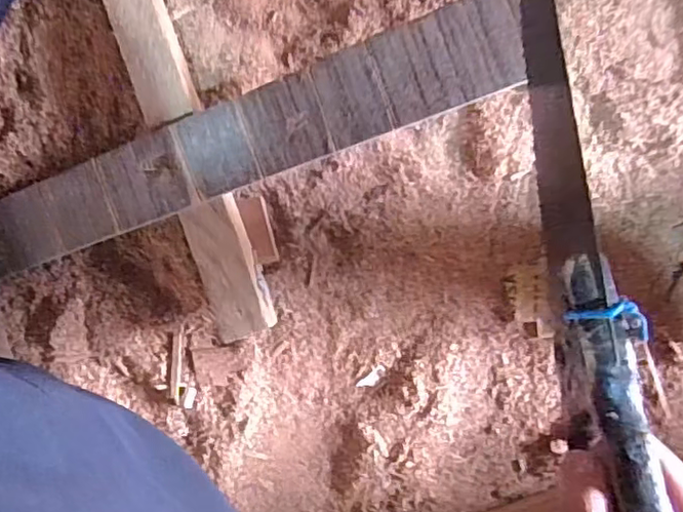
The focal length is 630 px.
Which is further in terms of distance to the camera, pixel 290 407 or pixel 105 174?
pixel 290 407

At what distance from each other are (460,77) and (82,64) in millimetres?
299

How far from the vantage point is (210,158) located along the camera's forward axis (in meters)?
0.458

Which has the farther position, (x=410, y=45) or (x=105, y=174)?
(x=105, y=174)

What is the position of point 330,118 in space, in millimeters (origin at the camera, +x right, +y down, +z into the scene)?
(-11, -93, 442)

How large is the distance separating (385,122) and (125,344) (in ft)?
0.937

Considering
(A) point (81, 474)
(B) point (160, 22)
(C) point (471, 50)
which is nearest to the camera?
(A) point (81, 474)

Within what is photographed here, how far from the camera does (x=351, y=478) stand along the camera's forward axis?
21.04 inches

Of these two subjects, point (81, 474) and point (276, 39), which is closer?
point (81, 474)

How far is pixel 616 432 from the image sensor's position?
0.292m

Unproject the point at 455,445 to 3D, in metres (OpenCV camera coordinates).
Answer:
(0.092, 0.162, 0.542)

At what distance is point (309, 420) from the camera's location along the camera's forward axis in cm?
54.6

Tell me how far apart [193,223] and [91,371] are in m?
0.171

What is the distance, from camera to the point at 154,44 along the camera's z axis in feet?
1.533

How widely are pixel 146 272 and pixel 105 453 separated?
0.328 m

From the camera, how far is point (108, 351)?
1.713 feet

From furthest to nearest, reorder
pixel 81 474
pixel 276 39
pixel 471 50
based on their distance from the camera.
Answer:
pixel 276 39 → pixel 471 50 → pixel 81 474

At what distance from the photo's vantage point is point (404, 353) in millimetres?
540

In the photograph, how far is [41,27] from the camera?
0.496m

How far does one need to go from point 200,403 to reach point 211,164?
21.2 centimetres

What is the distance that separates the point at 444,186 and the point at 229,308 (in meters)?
0.201

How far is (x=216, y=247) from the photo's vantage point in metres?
0.473

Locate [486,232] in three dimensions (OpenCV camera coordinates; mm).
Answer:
(112, -17, 533)
